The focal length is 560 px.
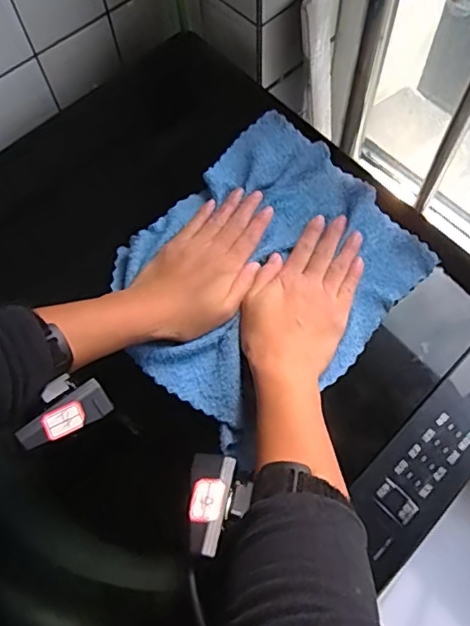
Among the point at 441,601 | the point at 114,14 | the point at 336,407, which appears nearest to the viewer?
the point at 336,407

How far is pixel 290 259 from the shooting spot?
1.711 feet

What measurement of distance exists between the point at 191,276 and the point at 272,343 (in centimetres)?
9.8

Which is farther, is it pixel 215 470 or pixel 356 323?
pixel 356 323

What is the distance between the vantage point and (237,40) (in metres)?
0.70

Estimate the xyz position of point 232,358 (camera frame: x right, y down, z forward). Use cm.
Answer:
(0.0, 3.9, 49.3)

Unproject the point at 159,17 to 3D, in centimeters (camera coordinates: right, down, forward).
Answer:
(-8.9, -35.6, 66.3)

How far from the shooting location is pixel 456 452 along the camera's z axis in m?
0.47

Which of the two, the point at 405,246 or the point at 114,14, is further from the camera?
the point at 114,14

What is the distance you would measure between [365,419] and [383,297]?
4.55 inches

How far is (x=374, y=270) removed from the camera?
1.745 ft

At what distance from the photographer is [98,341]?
0.44 meters

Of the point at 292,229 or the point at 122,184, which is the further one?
the point at 122,184

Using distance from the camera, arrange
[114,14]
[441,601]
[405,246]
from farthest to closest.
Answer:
[441,601] > [114,14] > [405,246]

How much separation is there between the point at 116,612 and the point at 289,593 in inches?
9.52

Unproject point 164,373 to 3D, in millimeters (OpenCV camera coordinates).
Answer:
(-61, 52, 500)

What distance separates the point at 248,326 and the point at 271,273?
0.06 metres

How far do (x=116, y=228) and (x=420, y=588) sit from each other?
26.64 inches

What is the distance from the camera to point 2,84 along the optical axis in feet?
2.02

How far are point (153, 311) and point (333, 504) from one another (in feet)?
0.72

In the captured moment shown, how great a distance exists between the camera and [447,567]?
83.9 centimetres

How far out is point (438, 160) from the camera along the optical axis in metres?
0.65

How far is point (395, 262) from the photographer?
53.7 centimetres
